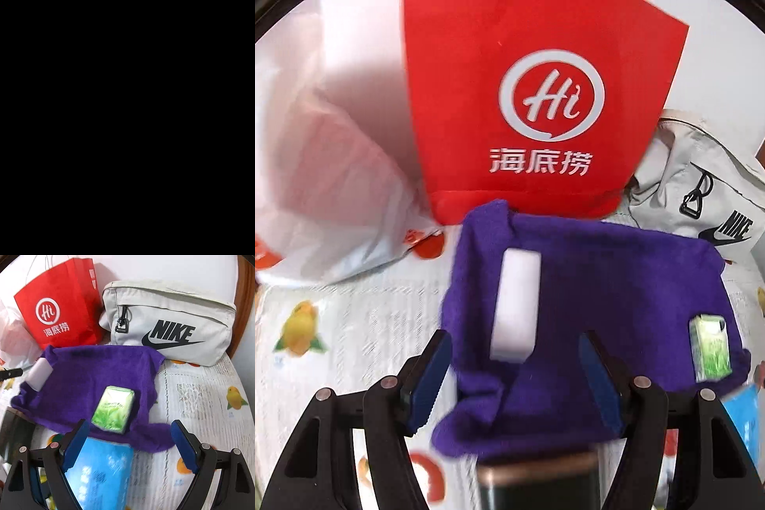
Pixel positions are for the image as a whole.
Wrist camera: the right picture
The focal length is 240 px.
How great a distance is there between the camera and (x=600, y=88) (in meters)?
0.150

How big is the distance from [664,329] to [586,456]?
17.5 cm

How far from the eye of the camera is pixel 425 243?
0.258 metres

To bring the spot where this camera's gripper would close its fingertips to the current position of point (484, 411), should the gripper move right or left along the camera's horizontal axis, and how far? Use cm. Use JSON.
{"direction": "left", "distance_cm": 2.2}

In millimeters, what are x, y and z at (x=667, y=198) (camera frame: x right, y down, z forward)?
(197, -75, 250)

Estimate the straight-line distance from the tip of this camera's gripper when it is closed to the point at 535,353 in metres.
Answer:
0.084

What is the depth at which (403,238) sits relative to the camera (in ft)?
0.797

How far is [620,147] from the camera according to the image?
202mm

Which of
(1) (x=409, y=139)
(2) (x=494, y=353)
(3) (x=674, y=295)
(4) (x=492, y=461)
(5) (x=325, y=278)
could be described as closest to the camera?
(4) (x=492, y=461)

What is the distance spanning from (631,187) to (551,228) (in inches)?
5.96

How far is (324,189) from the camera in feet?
0.432

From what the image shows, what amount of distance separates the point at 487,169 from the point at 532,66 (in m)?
0.106

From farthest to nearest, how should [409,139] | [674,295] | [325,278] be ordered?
[674,295] > [409,139] > [325,278]

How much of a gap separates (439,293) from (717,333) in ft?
1.046

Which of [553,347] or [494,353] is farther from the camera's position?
[553,347]

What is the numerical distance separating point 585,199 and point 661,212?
110 mm

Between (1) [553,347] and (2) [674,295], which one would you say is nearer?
(1) [553,347]

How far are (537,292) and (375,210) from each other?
0.159 m

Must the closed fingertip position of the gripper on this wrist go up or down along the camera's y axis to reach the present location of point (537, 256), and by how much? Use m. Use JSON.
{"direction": "up", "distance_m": 0.043}

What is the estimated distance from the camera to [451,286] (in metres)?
0.198

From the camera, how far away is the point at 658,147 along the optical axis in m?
0.236

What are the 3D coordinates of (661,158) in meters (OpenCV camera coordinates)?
(0.185, -0.122, 0.237)

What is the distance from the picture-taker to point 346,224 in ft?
0.537

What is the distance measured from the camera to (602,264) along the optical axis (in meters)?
0.259

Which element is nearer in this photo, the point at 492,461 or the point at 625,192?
the point at 492,461

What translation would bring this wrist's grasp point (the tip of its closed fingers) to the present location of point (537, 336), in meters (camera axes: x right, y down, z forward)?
(0.022, 0.028, 0.080)

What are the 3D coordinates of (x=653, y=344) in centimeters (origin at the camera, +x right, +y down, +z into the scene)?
(15.1, 9.2, 20.9)
